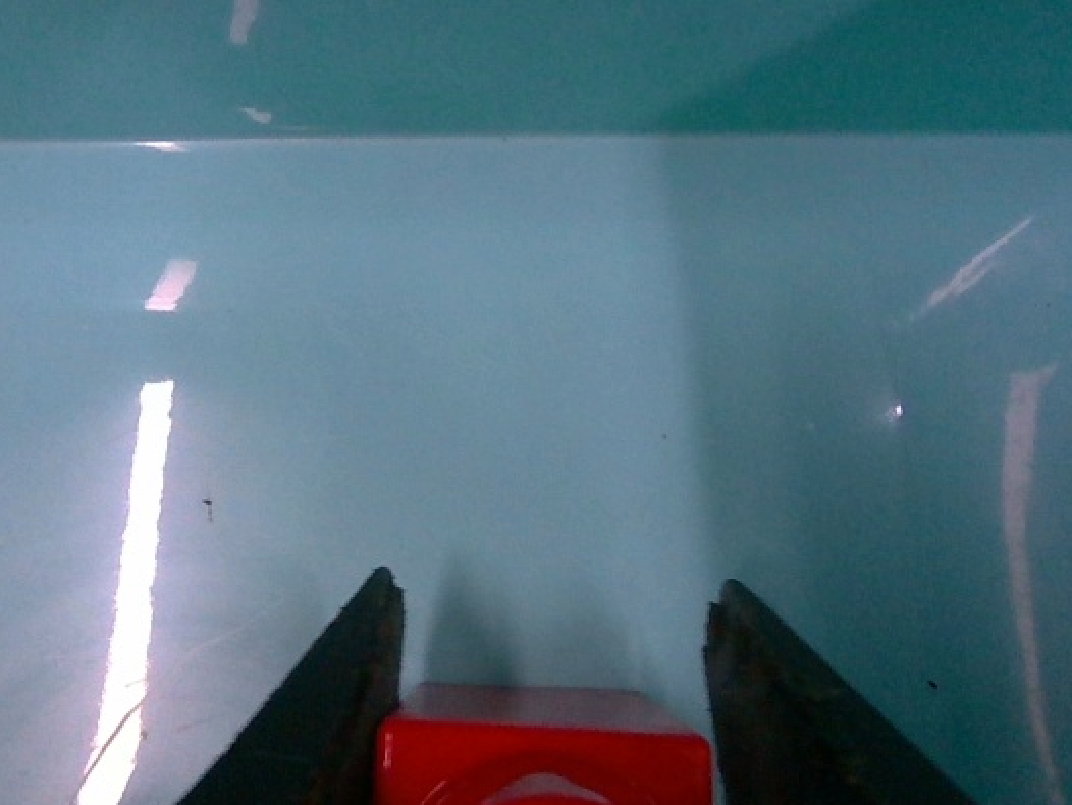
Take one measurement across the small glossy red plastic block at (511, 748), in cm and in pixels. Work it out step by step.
Real size ≈ 3.2 cm
Opposite edges: (380, 748), (710, 748)
Apparent size = 710 - 380 = 330 px
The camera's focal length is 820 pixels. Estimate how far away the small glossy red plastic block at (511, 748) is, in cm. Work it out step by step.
Depth = focal length × real size / apparent size = 820 × 3.2 / 330 = 8.0 cm
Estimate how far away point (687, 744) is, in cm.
7.8
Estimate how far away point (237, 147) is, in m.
0.132
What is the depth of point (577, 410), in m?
0.119
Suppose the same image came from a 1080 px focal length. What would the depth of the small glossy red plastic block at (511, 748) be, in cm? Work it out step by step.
Depth = focal length × real size / apparent size = 1080 × 3.2 / 330 = 10.5 cm
